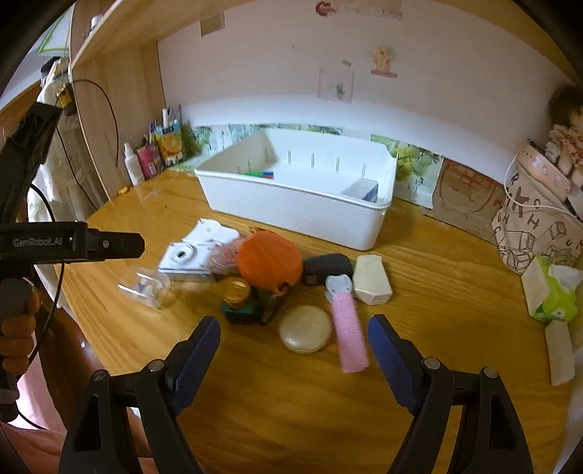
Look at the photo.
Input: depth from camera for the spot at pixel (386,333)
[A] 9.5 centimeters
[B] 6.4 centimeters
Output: A
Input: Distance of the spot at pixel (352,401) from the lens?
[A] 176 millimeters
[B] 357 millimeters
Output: A
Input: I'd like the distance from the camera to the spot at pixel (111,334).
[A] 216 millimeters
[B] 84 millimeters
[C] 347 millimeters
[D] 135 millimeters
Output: A
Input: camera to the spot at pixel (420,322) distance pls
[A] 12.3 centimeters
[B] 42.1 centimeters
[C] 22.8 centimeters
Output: C
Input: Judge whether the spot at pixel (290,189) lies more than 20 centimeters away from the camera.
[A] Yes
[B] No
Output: A
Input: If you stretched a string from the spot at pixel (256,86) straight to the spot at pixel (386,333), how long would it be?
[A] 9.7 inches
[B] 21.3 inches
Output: B
